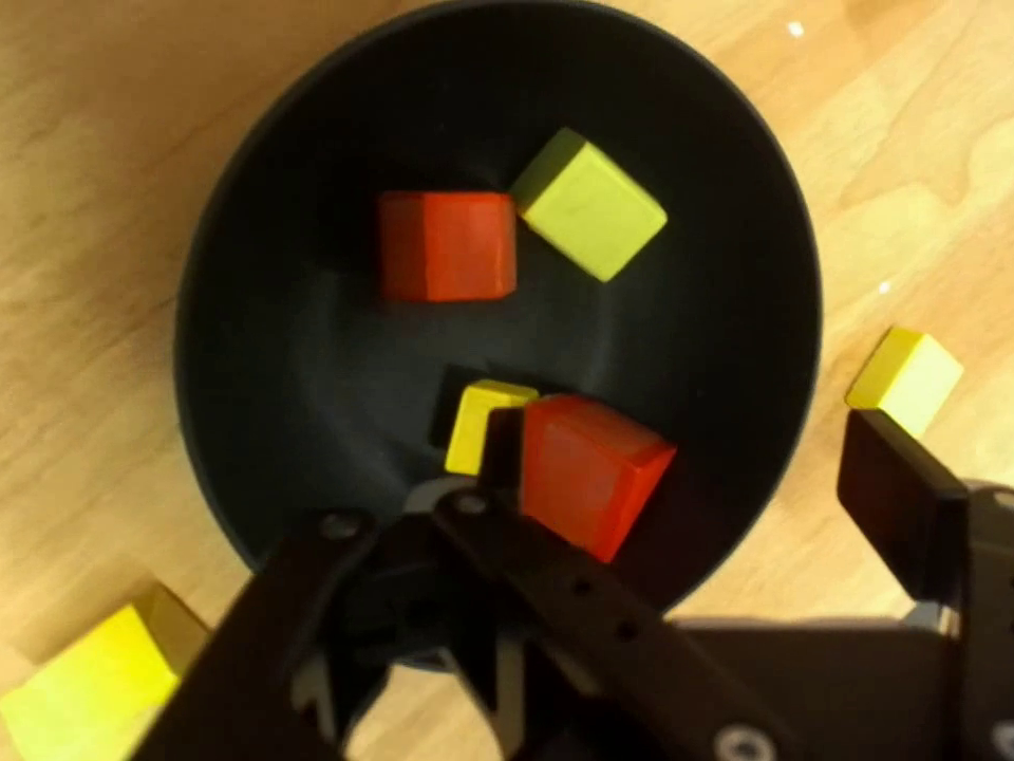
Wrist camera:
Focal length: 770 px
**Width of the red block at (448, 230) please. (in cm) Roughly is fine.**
4 cm

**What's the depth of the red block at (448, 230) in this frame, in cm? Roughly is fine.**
20 cm

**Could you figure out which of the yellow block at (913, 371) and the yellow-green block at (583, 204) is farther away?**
the yellow block

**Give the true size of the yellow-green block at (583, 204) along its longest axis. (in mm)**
41 mm

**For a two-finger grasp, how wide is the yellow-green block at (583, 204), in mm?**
29 mm

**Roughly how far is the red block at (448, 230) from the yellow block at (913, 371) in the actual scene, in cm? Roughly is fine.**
20 cm

